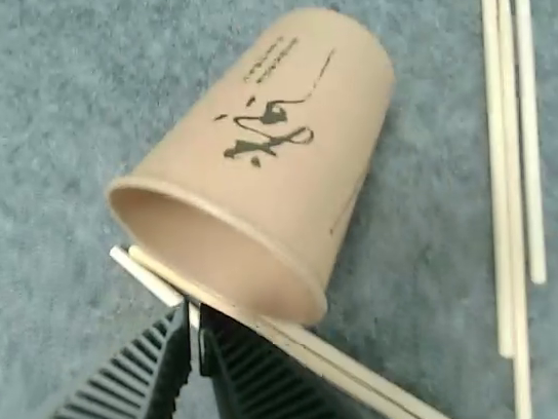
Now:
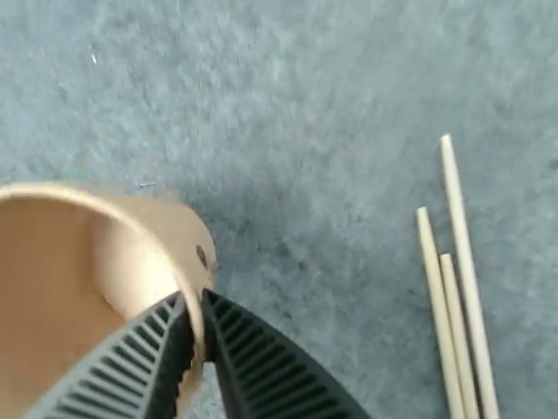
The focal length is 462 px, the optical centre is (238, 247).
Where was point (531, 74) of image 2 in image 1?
out of view
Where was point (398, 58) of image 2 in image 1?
out of view
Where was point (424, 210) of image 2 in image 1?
out of view
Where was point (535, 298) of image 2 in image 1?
out of view
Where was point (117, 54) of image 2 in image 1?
out of view
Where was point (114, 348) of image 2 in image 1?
on the gripper
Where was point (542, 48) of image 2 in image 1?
out of view
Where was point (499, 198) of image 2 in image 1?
out of view
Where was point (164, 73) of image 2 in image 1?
out of view
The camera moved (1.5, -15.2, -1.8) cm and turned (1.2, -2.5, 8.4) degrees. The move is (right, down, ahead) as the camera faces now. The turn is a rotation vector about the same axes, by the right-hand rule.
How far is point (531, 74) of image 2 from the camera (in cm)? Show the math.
In image 1: out of view, so can't triangulate
Depth ≈ 24.6 cm
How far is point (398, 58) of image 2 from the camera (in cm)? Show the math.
In image 1: out of view, so can't triangulate
Depth ≈ 24.3 cm
